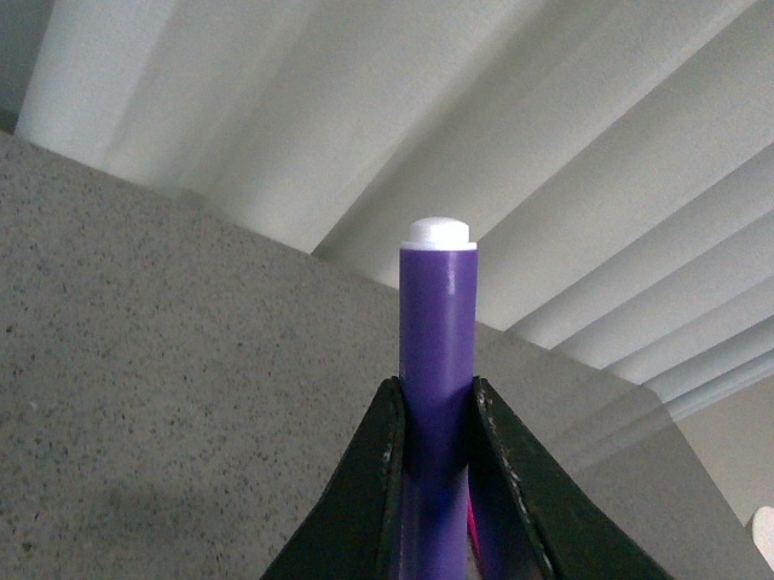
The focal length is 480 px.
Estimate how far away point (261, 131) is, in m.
0.372
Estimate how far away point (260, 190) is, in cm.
39.5
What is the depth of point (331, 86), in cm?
34.2
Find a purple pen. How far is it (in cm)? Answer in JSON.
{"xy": [439, 256], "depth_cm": 8.9}
